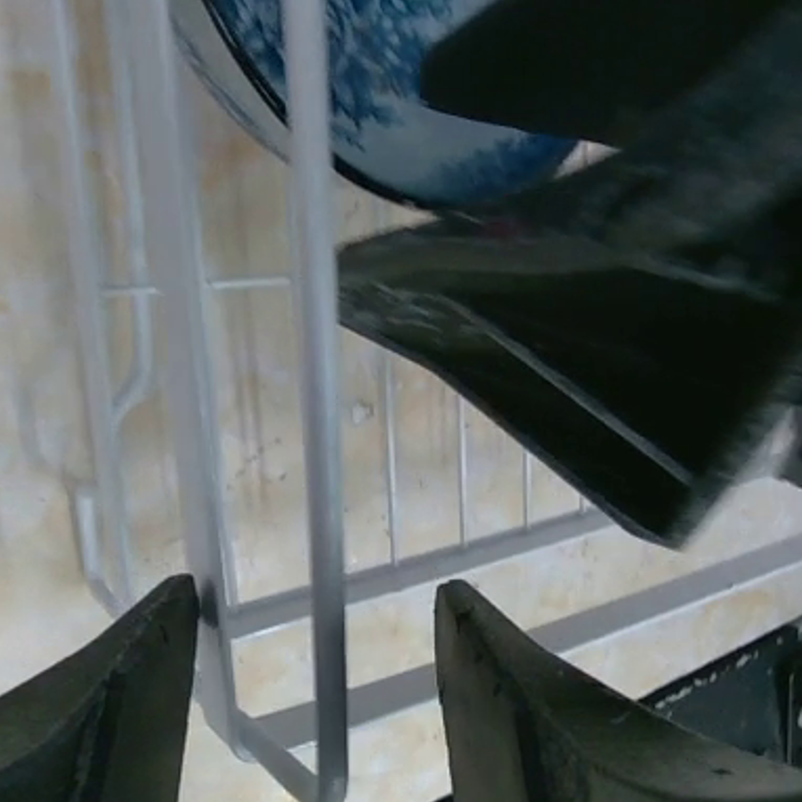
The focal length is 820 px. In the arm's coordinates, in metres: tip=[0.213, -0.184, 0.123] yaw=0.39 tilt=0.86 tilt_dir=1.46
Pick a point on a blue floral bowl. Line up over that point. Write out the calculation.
Blue floral bowl: at (402, 150)
Spot straight below the gripper: (138, 513)
Offset right in the image ≈ 0.043 m
Offset up in the image ≈ 0.092 m
Image right, in the arm's axes = (cos(yaw), sin(yaw)) = (cos(0.39), sin(0.39)) = (0.925, 0.380)
Image up, in the arm's axes = (-sin(yaw), cos(yaw)) = (-0.380, 0.925)
Move = offset right * image right + offset up * image up = 0.043 * (0.925, 0.380) + 0.092 * (-0.380, 0.925) = (0.005, 0.101) m
New position = tip + move = (0.213, -0.184) + (0.005, 0.101) = (0.218, -0.083) m
Distance to move = sqrt(0.005^2 + 0.101^2) = 0.101 m
Lined up before moving (within 0.02 m)? 0.101 >= 0.02, so no
